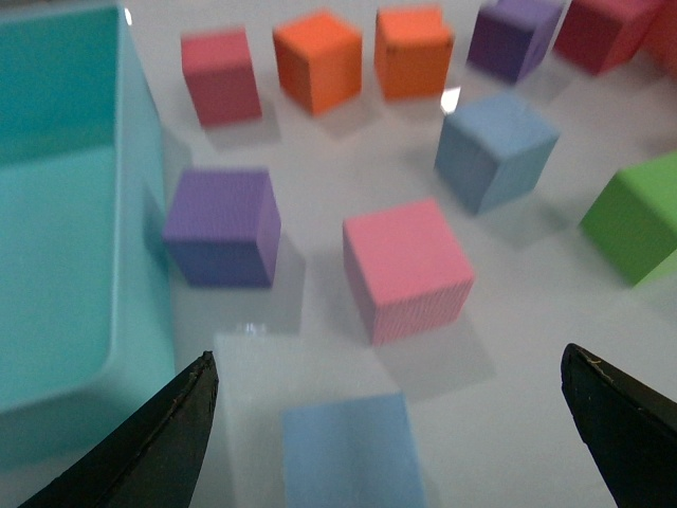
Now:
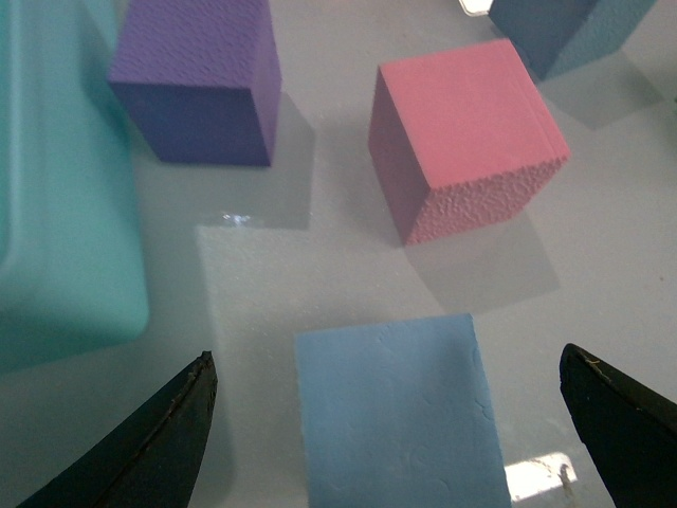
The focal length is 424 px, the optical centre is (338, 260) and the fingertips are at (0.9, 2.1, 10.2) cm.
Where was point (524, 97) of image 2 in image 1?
[443, 237]
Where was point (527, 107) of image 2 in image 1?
[444, 245]
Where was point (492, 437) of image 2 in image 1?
[417, 481]
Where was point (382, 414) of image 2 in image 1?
[340, 465]
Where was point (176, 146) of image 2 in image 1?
[203, 277]
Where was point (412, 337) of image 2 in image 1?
[363, 409]
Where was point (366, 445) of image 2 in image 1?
[328, 487]
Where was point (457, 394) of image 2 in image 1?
[393, 449]
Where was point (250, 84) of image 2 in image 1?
[255, 236]
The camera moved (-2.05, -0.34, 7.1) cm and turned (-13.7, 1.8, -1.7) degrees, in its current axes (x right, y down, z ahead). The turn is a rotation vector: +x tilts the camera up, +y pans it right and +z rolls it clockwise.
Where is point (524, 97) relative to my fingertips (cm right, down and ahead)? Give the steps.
Same point in image 1: (443, 237)
Lens distortion: small
With the camera's turn undone = (443, 237) rotated by (13.7, -1.8, 1.7) degrees = (435, 136)
Parallax in x = 435 − 524 = -89 px
Pixels from centre = 435 − 338 = 97 px
Depth = (focal length × move right − pixels from centre × move ahead) / parallax = (424 × (-2.05) − 97 × 7.1) / (-89) = (-869.2 − 688.7) / (-89) = -1557.9 / (-89) = 17.5 cm
Right of the camera = (x − centre x) × depth / focal length = (524 − 338) × 17.5 / 424 = 7.7 cm
Down from the camera = (y − centre y) × depth / focal length = (97 − 260) × 17.5 / 424 = -6.7 cm
Offset = (right, down, depth) − fingertips = (7.7, -6.7, 17.5) − (0.9, 2.1, 10.2) = (6.8, -8.8, 7.3) cm
Is that point where the fingertips would close? no
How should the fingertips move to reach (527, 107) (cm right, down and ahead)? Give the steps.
Same point in image 1: (444, 245)
Lens distortion: small
With the camera's turn undone = (444, 245) rotated by (13.7, -1.8, 1.7) degrees = (435, 144)
Parallax in x = 435 − 527 = -92 px
Pixels from centre = 435 − 338 = 97 px
Depth = (focal length × move right − pixels from centre × move ahead) / parallax = (424 × (-2.05) − 97 × 7.1) / (-92) = (-869.2 − 688.7) / (-92) = -1557.9 / (-92) = 16.9 cm
Right of the camera = (x − centre x) × depth / focal length = (527 − 338) × 16.9 / 424 = 7.5 cm
Down from the camera = (y − centre y) × depth / focal length = (107 − 260) × 16.9 / 424 = -6.1 cm
Offset = (right, down, depth) − fingertips = (7.5, -6.1, 16.9) − (0.9, 2.1, 10.2) = (6.6, -8.2, 6.7) cm
Is that point where the fingertips would close? no
